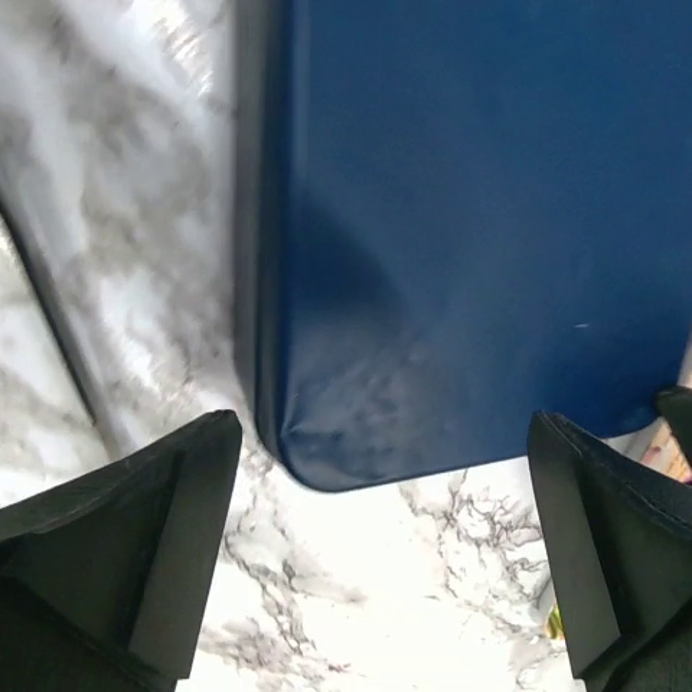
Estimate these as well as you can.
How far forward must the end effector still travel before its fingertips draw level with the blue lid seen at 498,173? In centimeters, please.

Roughly 7.3 centimeters.

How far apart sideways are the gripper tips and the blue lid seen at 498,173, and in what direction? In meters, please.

0.035 meters right, roughly.

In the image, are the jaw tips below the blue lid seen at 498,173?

Yes.

